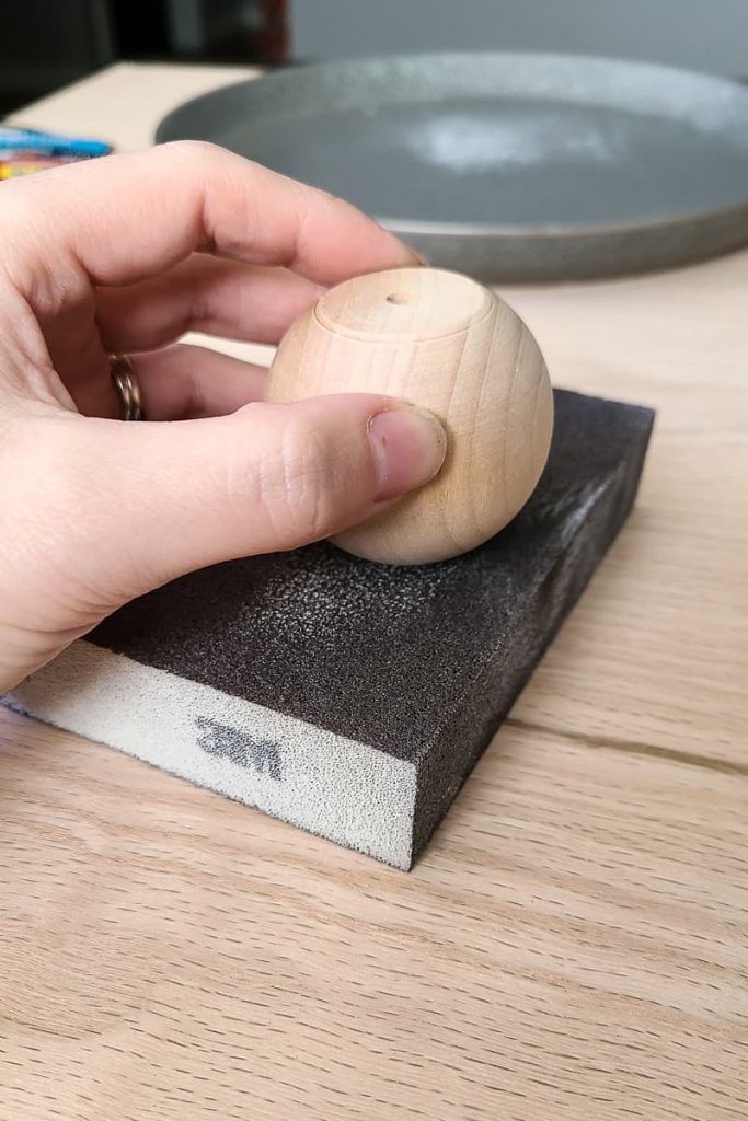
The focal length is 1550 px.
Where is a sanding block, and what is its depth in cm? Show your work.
Position in the image: (353, 656)
Endpoints: (52, 723), (630, 504)
Span in the image = √((630 − 52)² + (723 − 504)²) = 618 px
Real span ≈ 10.8 cm
Distance = focal length × real span ÷ span in the image = 1550 × 10.8 ÷ 618 = 27.1 cm
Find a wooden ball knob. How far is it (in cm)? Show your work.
Position in the image: (440, 378)
Endpoints: (367, 277), (499, 528)
Span in the image = √((499 − 367)² + (528 − 277)²) = 284 px
Real span ≈ 5.0 cm
Distance = focal length × real span ÷ span in the image = 1550 × 5.0 ÷ 284 = 27.3 cm
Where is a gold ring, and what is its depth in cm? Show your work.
Position in the image: (127, 386)
Endpoints: (117, 355), (136, 419)
Span in the image = √((136 − 117)² + (419 − 355)²) = 67 px
Real span ≈ 1.5 cm
Distance = focal length × real span ÷ span in the image = 1550 × 1.5 ÷ 67 = 34.7 cm
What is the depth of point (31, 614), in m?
0.252
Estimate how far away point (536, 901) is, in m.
0.259
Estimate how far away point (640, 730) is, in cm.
29.0
